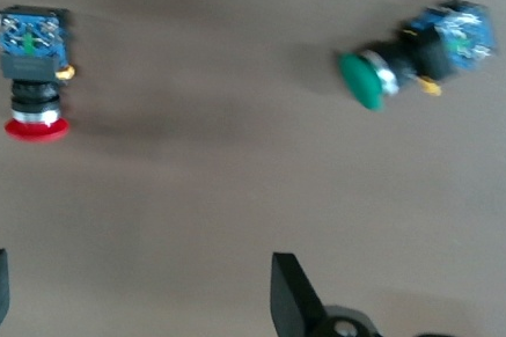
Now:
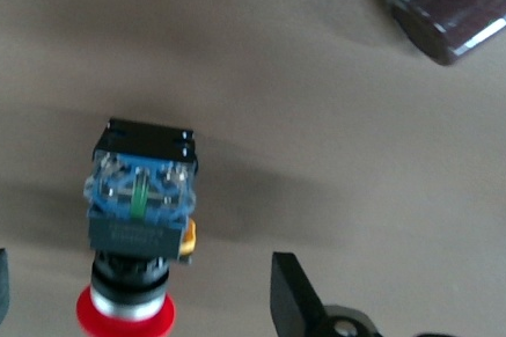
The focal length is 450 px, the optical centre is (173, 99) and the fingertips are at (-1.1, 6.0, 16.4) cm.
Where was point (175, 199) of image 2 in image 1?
[49, 41]
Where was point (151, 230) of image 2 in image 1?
[37, 61]
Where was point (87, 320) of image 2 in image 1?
[11, 128]
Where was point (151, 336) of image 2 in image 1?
[50, 134]
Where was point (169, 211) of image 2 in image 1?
[46, 49]
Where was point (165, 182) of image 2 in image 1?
[41, 31]
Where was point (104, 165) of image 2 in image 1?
[5, 22]
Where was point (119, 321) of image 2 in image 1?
[29, 125]
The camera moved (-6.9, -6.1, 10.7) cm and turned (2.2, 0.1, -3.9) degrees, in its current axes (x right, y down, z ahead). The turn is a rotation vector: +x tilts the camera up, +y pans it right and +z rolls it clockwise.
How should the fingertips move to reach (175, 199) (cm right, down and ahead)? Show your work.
Match in image 1: (49, 41)
Lens distortion: small
With the camera's turn undone = (49, 41) rotated by (-2.2, -0.1, 3.9) degrees = (52, 50)
Parallax in y = 50 − 199 = -149 px
Pixels from centre = 50 − 99 = -49 px
Depth = (focal length × move down − pixels from centre × move ahead) / parallax = (450 × (-6.1) − (-49) × 10.7) / (-149) = (-2745 − (-524.3)) / (-149) = -2220.7 / (-149) = 14.9 cm
Right of the camera = (x − centre x) × depth / focal length = (175 − 173) × 14.9 / 450 = 0.1 cm
Down from the camera = (y − centre y) × depth / focal length = (199 − 99) × 14.9 / 450 = 3.3 cm
Offset = (right, down, depth) − fingertips = (0.1, 3.3, 14.9) − (-1.1, 6.0, 16.4) = (1.2, -2.7, -1.5) cm
Is that point where the fingertips would close? no
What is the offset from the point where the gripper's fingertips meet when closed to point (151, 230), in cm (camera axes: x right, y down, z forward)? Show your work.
Match in image 1: (37, 61)
Lens distortion: small
With the camera's turn undone = (37, 61) rotated by (-2.2, -0.1, 3.9) degrees = (39, 69)
Parallax in y = 69 − 230 = -161 px
Pixels from centre = 69 − 99 = -30 px
Depth = (focal length × move down − pixels from centre × move ahead) / parallax = (450 × (-6.1) − (-30) × 10.7) / (-161) = (-2745 − (-321)) / (-161) = -2424 / (-161) = 15.1 cm
Right of the camera = (x − centre x) × depth / focal length = (151 − 173) × 15.1 / 450 = -0.7 cm
Down from the camera = (y − centre y) × depth / focal length = (230 − 99) × 15.1 / 450 = 4.4 cm
Offset = (right, down, depth) − fingertips = (-0.7, 4.4, 15.1) − (-1.1, 6.0, 16.4) = (0.4, -1.6, -1.3) cm
Is that point where the fingertips would close? maybe
